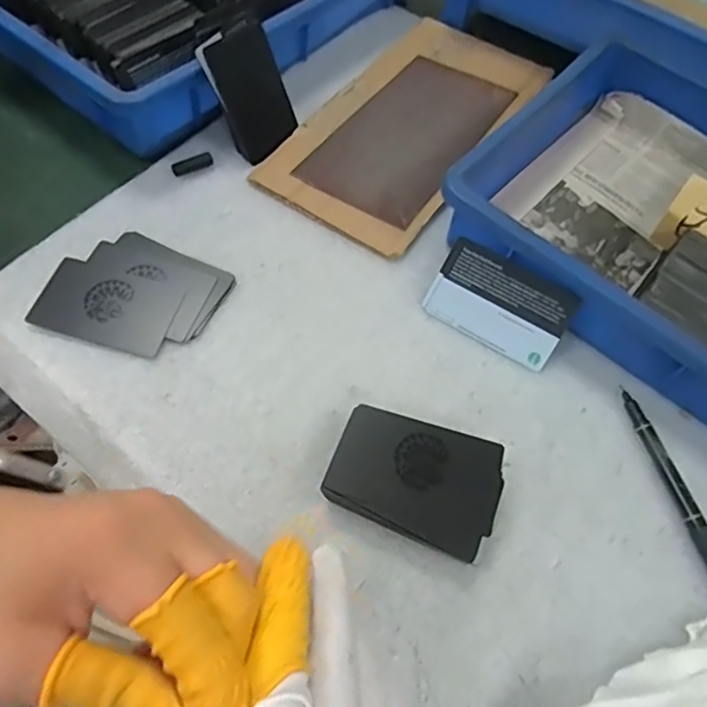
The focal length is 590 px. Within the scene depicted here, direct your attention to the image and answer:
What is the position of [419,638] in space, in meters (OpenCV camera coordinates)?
(0.034, 0.145, 0.303)

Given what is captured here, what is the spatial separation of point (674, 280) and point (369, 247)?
197mm

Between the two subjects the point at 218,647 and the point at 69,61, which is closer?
the point at 218,647

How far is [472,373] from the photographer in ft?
1.257

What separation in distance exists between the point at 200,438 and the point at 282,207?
18.4 cm

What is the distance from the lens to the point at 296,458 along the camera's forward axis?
1.126ft

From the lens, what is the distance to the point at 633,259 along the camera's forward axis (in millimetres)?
439

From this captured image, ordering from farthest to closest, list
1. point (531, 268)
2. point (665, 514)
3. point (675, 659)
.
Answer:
point (531, 268) → point (665, 514) → point (675, 659)

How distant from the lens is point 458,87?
1.688 feet

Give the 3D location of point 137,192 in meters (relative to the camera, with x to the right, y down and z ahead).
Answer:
(-0.157, -0.117, 0.427)

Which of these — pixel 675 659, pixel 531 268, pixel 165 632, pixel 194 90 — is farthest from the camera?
pixel 194 90

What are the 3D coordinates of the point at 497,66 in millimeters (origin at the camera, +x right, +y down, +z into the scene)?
(129, -257, 533)

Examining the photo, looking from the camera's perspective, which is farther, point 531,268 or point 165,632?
point 531,268

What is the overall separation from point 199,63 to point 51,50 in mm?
96

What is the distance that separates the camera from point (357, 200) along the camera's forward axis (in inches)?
17.11

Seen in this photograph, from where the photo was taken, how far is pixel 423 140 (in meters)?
0.469

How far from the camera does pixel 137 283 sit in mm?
385

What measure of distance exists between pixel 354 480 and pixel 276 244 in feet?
0.611

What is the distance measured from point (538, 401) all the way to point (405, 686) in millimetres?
183

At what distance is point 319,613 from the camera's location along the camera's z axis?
0.701ft

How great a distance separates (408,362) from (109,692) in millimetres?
254

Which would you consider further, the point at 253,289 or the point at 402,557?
the point at 253,289

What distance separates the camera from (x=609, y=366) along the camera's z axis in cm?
38.9
